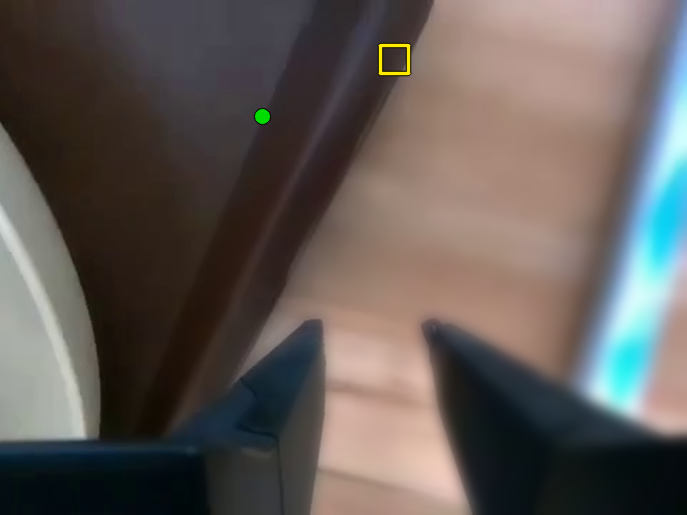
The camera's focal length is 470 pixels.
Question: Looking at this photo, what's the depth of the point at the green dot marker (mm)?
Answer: Roughly 104mm

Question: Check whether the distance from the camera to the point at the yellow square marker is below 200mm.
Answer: Yes

